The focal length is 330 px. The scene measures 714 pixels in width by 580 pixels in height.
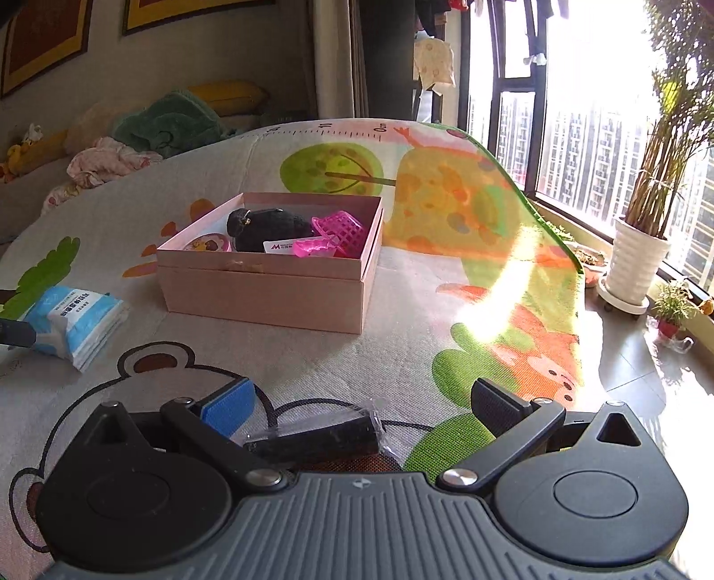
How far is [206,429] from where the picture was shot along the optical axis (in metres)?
0.073

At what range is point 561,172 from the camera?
206.0cm

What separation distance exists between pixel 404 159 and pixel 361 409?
450 millimetres

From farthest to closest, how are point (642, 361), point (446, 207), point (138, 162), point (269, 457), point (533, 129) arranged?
1. point (533, 129)
2. point (642, 361)
3. point (138, 162)
4. point (446, 207)
5. point (269, 457)

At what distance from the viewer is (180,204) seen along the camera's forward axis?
1.529 feet

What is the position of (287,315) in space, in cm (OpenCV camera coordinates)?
(-6.3, 1.3, 28.1)

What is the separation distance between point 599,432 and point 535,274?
17.60 inches

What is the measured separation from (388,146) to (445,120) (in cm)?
339.9

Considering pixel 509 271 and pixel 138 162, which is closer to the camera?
pixel 509 271

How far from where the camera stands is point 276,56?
1023 mm

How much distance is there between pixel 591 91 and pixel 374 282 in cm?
242.9

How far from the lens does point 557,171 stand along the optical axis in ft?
6.869

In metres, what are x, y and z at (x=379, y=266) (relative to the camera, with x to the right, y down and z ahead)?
(0.022, -0.040, 0.394)

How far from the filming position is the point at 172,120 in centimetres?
83.5

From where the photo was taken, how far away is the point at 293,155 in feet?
1.661

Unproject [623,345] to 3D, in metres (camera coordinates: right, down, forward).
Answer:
(1.144, 0.198, 1.113)

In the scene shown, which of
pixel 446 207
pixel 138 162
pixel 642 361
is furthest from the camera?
pixel 642 361

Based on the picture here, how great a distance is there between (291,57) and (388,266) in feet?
3.713

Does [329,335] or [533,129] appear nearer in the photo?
[329,335]

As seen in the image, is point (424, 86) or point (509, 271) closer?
point (509, 271)

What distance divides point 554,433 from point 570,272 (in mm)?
488

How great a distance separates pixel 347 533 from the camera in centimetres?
4.3

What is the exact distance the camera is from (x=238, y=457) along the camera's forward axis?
63 mm
